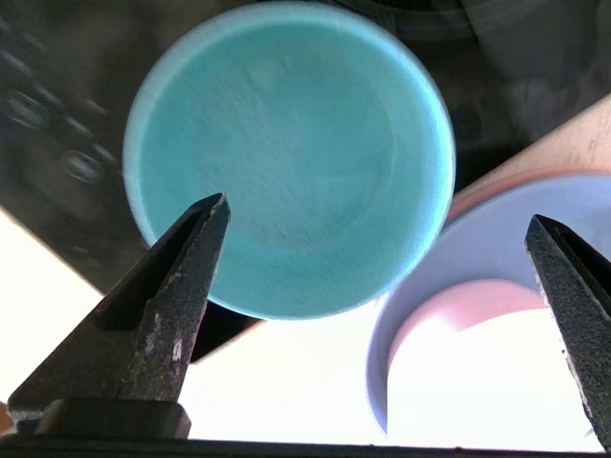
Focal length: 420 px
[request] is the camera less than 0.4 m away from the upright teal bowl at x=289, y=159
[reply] Yes.
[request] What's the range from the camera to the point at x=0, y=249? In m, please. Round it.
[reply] That's 0.21 m.
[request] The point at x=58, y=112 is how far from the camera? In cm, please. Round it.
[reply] About 18 cm.
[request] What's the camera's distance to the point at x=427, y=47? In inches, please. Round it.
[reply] Roughly 7 in from the viewpoint.
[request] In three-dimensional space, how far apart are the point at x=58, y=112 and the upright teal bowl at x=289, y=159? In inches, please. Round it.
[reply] 4 in or so.
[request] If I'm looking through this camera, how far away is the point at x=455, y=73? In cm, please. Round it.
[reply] Depth: 19 cm.
